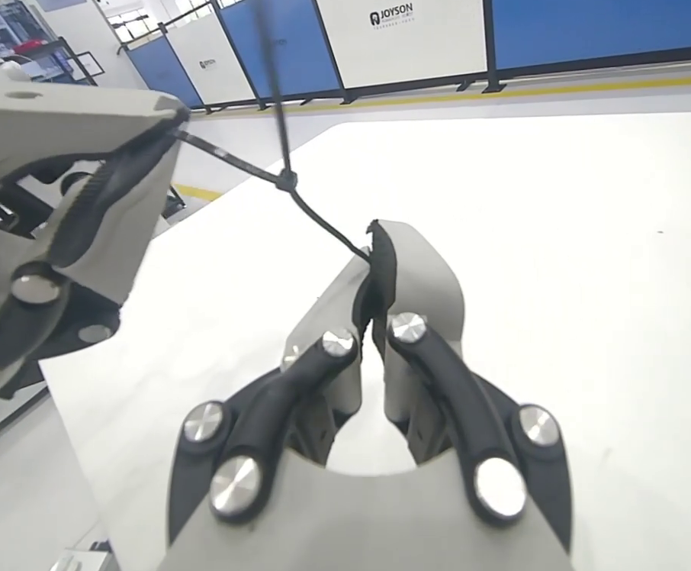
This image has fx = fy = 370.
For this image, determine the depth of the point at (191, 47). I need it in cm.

It's about 352.7 centimeters away.

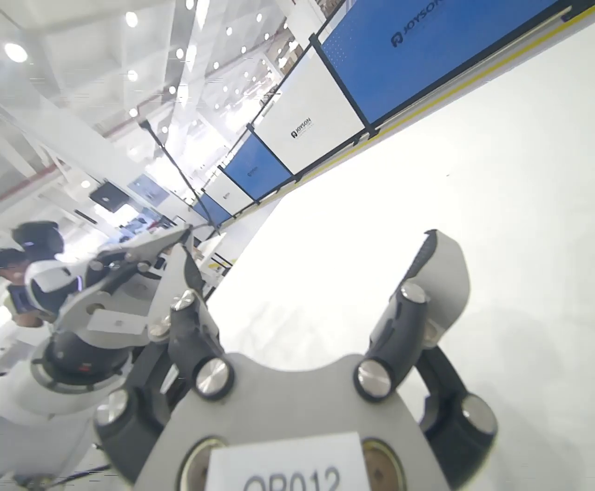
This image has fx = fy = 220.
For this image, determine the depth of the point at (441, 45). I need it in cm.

It's about 163.5 centimeters away.

